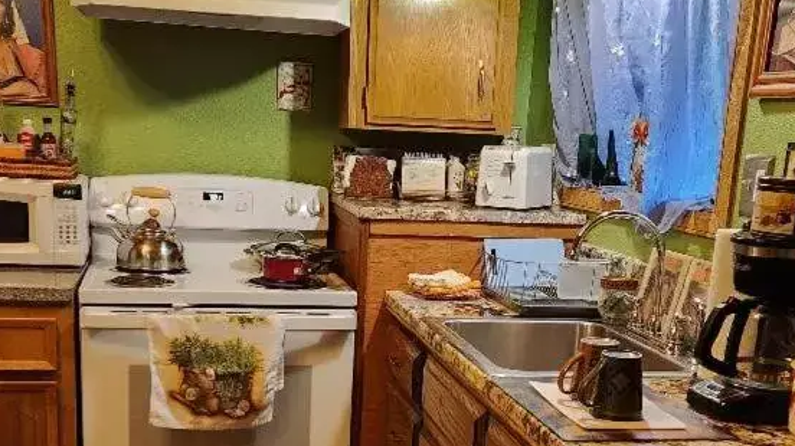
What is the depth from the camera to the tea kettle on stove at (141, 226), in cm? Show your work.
Opposite edges: (136, 187), (154, 276)
Physical span across the line of sight ≈ 27.1 cm
Apparent span = √((154 - 136)² + (276 - 187)²) = 91 px
Focal length ≈ 1020 px
Depth = focal length × physical span / apparent span = 1020 × 27.1 / 91 = 303.8 cm
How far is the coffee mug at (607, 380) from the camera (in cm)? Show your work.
Opposite edges: (613, 346), (613, 422)
Physical span across the line of sight ≈ 12.6 cm
Apparent span = 422 - 346 = 76 px
Depth = focal length × physical span / apparent span = 1020 × 12.6 / 76 = 169.1 cm
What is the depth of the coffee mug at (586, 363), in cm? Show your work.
Opposite edges: (601, 332), (571, 398)
Physical span across the line of sight ≈ 12.8 cm
Apparent span = √((601 - 571)² + (398 - 332)²) = 72 px
Depth = focal length × physical span / apparent span = 1020 × 12.8 / 72 = 181.3 cm
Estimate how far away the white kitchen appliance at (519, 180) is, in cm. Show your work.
Opposite edges: (476, 178), (553, 178)
Physical span across the line of sight ≈ 23.0 cm
Apparent span = 553 - 476 = 77 px
Depth = focal length × physical span / apparent span = 1020 × 23.0 / 77 = 304.7 cm
